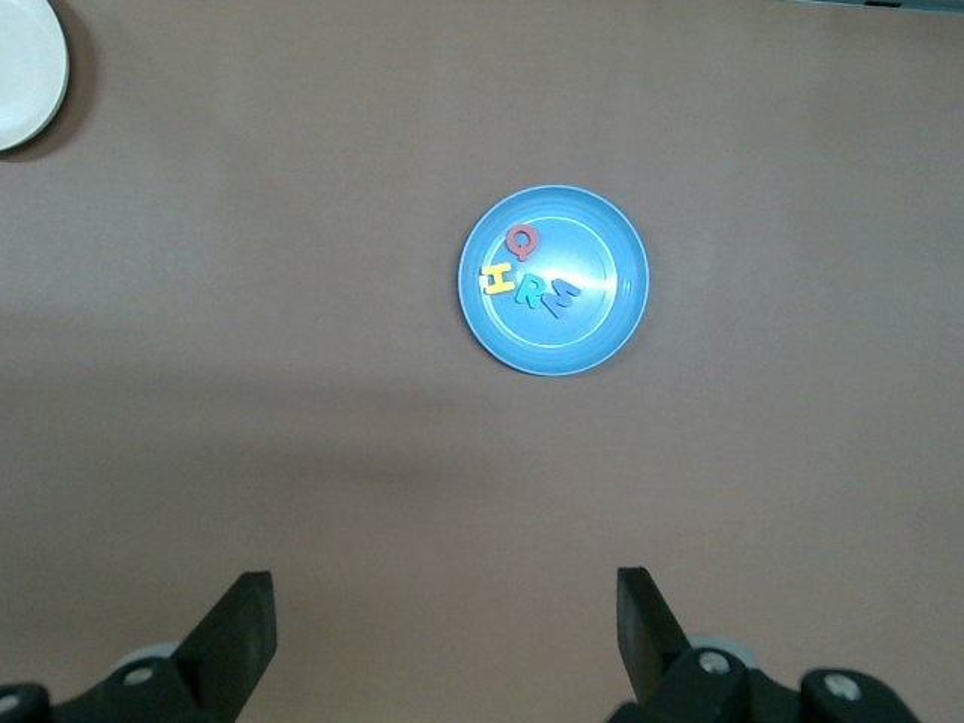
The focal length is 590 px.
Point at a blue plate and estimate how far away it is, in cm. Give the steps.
Location: (553, 270)
Edge pixels: (458, 280), (648, 280)
Apparent size = 648 − 458 = 190 px
True size ≈ 19.7 cm
Distance = focal length × true size ÷ apparent size = 590 × 19.7 ÷ 190 = 61.2 cm
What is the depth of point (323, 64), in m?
0.617
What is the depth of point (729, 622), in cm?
65.0
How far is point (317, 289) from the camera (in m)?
0.635
